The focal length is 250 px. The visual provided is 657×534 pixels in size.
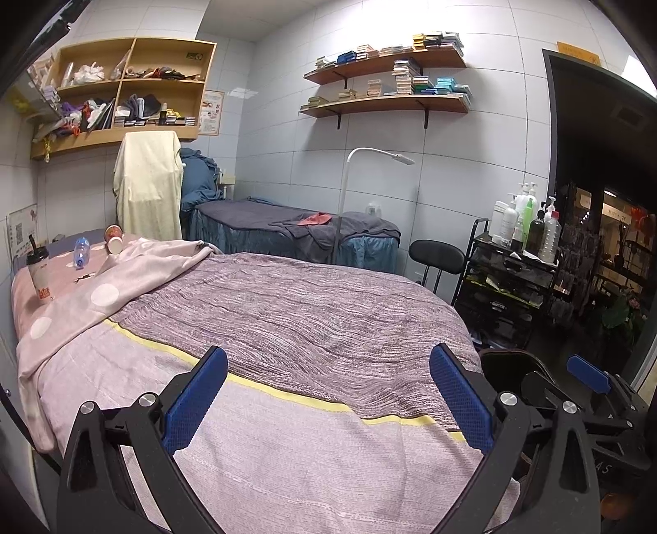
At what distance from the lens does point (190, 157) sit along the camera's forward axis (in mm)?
2120

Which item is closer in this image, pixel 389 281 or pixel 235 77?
pixel 389 281

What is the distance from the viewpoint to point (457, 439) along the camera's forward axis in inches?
7.24

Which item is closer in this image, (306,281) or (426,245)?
(306,281)

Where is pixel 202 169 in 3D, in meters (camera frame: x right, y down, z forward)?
(-1.319, -1.095, 2.200)

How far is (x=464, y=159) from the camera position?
3.608 ft

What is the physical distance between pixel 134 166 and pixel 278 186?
1343 millimetres

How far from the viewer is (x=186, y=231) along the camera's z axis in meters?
1.939

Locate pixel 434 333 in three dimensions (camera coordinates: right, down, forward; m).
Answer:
(0.173, 0.096, 0.384)

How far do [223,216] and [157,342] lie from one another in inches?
57.08

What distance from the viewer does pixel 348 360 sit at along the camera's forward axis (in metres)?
0.389

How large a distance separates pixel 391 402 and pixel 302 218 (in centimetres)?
105.0

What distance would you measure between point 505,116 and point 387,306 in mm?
1246

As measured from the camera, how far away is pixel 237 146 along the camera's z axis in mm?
2653

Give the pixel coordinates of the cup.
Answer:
[40, 273]

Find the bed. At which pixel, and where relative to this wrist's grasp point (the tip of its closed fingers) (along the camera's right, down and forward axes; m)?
[312,312], offset (-0.031, 0.032, 0.318)

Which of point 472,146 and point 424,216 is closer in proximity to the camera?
point 472,146

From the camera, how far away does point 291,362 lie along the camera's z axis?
332 mm

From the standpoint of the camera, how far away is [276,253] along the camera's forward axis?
44.19 inches
